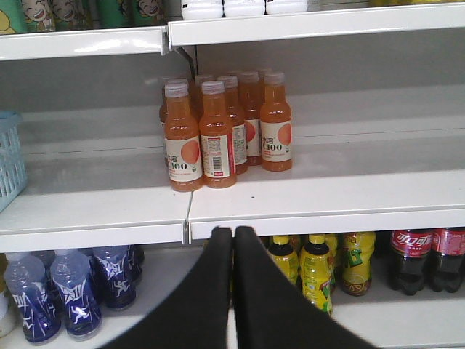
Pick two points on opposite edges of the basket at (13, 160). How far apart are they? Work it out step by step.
True span ≈ 16.9 cm
Edge pixels: (13, 111), (13, 200)
Span in pixels = 200 - 111 = 89 px
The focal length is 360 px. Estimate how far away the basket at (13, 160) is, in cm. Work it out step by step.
Depth = focal length × true span / span in pixels = 360 × 16.9 / 89 = 68.4 cm
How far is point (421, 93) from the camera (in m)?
0.851
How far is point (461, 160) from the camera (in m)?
0.739
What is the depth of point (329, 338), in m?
0.060
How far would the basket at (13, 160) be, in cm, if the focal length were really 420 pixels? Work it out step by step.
Depth = focal length × true span / span in pixels = 420 × 16.9 / 89 = 79.8 cm
